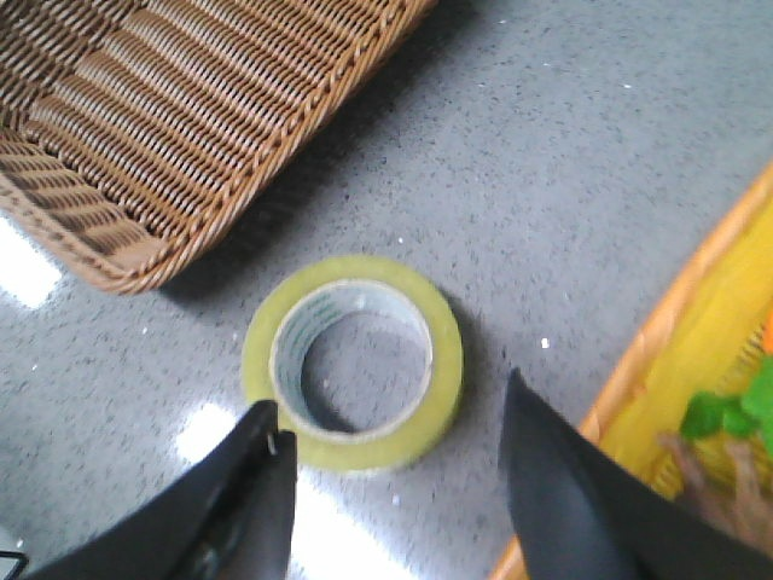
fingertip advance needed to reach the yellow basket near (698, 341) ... 5.9 inches
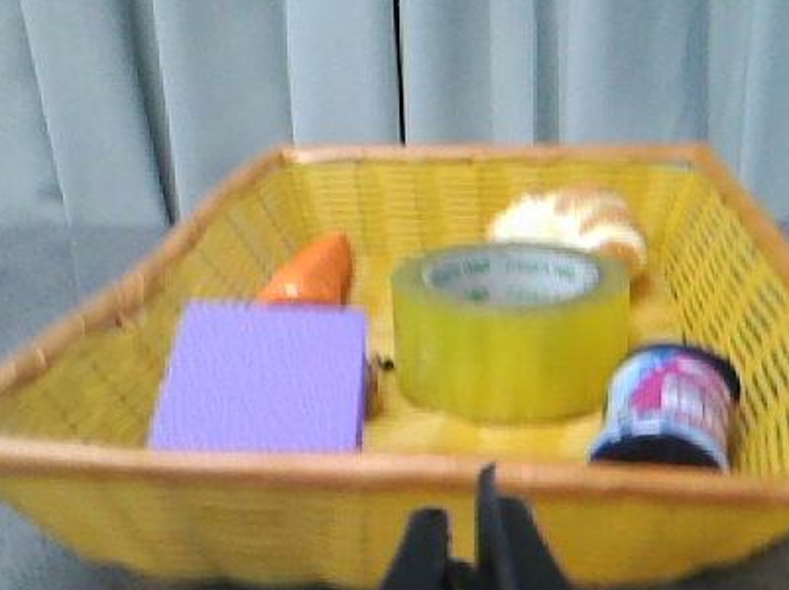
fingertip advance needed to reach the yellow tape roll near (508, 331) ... 10.9 inches
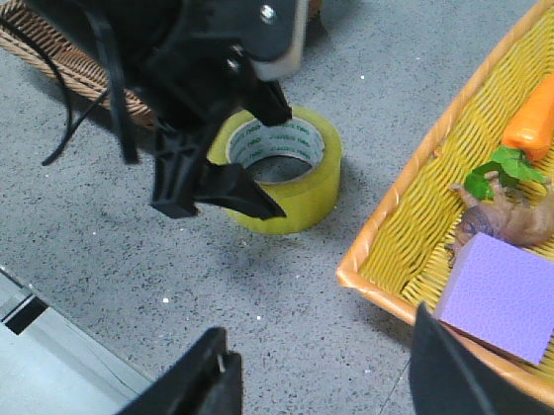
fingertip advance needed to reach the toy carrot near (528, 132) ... 12.5 inches
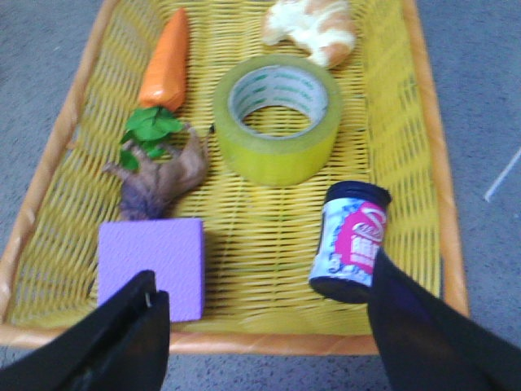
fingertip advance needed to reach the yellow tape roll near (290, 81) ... 11.1 inches
